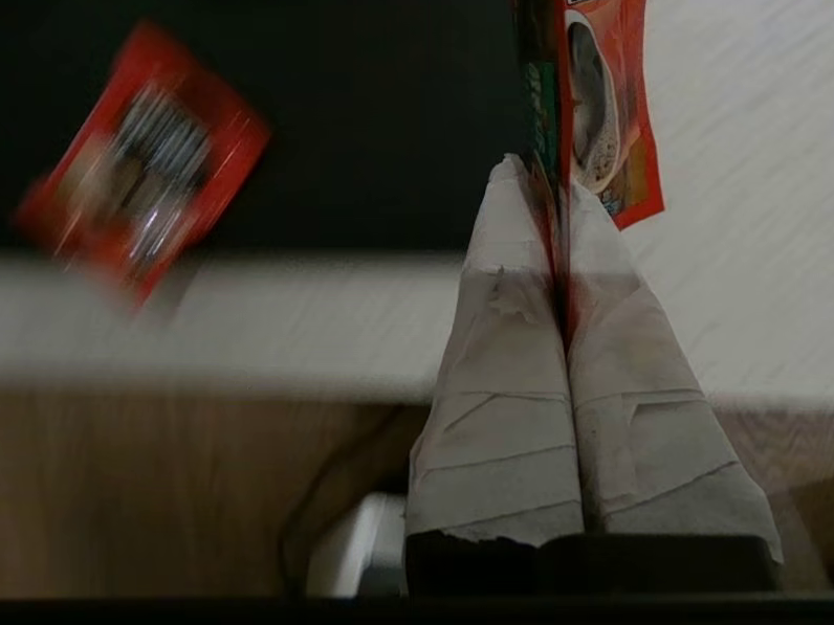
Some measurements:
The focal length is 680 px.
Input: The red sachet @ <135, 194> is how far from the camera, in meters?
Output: 0.242 meters
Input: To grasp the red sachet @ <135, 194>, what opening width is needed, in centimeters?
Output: 6.1 centimeters
